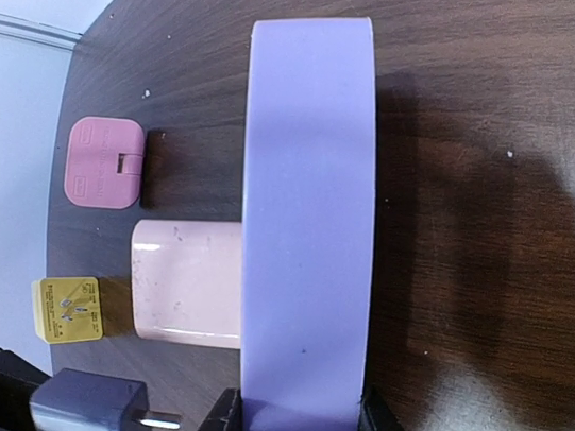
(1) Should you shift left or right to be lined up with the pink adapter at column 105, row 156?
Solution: The side of the gripper that the pink adapter at column 105, row 156 is on is the left.
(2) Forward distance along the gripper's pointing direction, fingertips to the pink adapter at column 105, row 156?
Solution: The approach depth from the fingertips to the pink adapter at column 105, row 156 is about 16.5 cm.
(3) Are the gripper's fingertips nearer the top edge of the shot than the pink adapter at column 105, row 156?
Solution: No.
